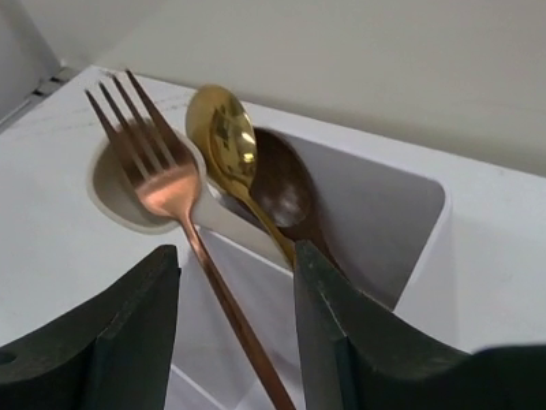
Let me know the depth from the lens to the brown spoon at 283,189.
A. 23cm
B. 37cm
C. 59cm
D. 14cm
A

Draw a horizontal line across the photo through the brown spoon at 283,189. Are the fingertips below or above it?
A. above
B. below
B

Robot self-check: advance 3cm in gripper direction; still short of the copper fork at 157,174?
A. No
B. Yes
B

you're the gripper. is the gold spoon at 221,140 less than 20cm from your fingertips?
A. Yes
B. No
A

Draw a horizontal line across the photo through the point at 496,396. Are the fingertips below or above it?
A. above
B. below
A

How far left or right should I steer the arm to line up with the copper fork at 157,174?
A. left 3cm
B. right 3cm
A

